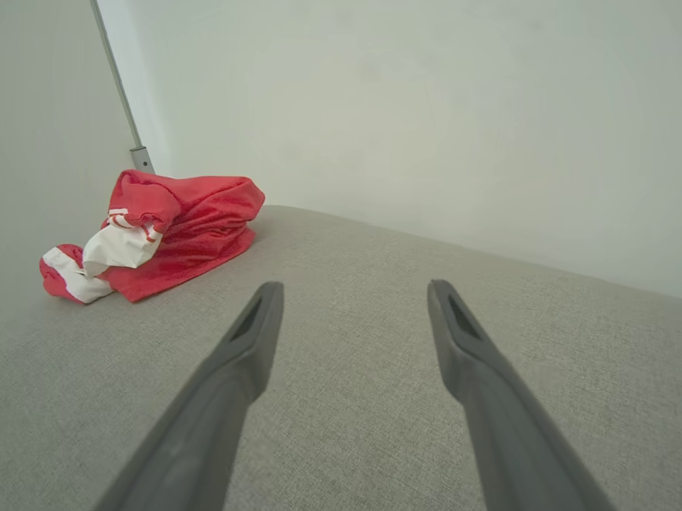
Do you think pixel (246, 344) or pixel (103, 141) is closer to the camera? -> Pixel (246, 344)
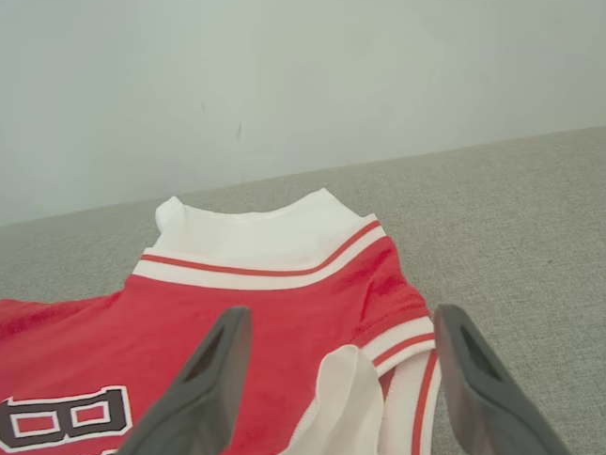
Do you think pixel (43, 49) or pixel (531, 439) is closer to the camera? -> Pixel (531, 439)
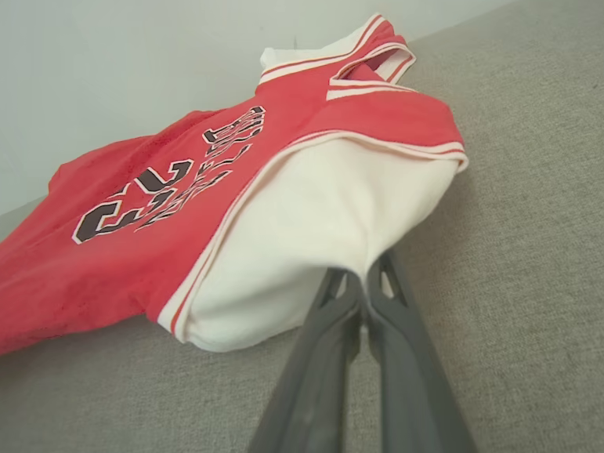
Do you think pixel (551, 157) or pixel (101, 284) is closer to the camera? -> Pixel (551, 157)
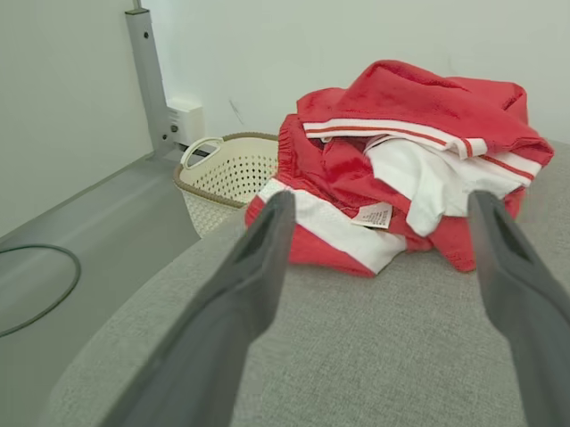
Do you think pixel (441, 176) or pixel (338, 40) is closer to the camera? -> Pixel (441, 176)
